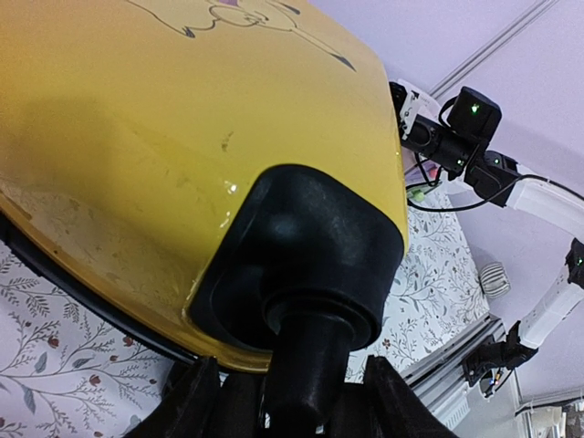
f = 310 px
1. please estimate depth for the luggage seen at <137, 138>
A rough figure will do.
It's roughly 9 centimeters from the lens.
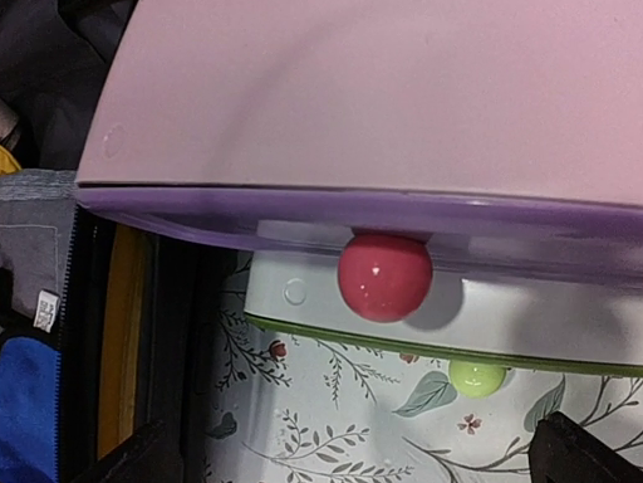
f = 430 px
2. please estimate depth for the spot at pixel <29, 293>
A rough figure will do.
It's roughly 28 centimeters from the lens.
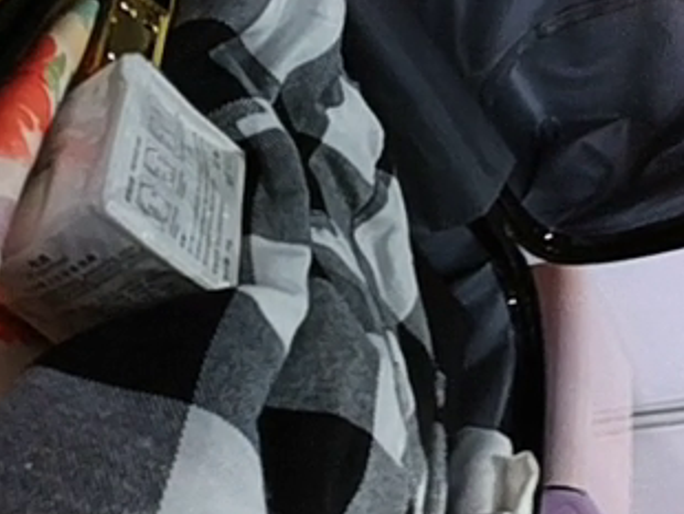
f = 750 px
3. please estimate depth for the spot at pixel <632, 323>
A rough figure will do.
It's roughly 84 centimeters from the lens.
